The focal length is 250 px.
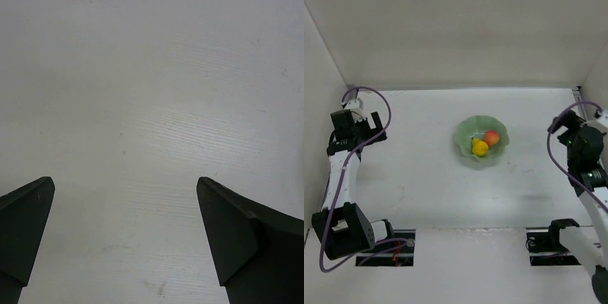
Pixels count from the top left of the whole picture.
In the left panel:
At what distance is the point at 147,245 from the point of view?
31.9cm

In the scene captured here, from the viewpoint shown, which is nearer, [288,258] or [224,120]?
[288,258]

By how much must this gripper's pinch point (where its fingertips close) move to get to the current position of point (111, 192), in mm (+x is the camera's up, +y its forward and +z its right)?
(-32, 161, -35)

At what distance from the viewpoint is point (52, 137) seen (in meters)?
0.29

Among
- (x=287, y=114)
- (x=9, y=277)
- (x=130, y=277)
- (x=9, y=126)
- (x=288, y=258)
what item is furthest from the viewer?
(x=287, y=114)

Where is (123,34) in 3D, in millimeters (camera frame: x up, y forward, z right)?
(152, 318, -37)

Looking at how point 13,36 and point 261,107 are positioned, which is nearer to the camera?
point 13,36

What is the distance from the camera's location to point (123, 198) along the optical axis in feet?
1.03

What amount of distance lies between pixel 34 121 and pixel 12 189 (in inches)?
3.36

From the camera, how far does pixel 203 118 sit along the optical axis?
342 mm

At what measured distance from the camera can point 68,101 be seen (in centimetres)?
29.9

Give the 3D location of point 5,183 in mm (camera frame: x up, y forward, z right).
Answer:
(-38, 279, -174)

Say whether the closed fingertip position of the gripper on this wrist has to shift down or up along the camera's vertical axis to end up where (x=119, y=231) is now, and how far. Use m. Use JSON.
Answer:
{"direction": "down", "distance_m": 0.082}

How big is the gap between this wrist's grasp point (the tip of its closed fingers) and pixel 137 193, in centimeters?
17.2

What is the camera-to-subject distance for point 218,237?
0.385 ft

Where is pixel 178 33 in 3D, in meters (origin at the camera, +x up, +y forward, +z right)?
(0.160, 0.336, 0.035)

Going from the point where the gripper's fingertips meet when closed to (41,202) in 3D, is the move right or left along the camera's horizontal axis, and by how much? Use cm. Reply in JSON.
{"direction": "left", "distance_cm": 4.3}

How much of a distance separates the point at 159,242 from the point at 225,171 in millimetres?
131

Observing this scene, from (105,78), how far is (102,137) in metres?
0.07

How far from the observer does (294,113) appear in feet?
1.24

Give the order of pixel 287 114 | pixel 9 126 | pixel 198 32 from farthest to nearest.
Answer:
pixel 287 114, pixel 198 32, pixel 9 126

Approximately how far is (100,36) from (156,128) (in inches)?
5.45

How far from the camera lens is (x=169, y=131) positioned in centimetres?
32.9

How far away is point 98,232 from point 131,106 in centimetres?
16.5

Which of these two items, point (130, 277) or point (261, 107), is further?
point (261, 107)

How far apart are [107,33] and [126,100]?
88 mm

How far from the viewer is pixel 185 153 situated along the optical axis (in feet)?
1.10
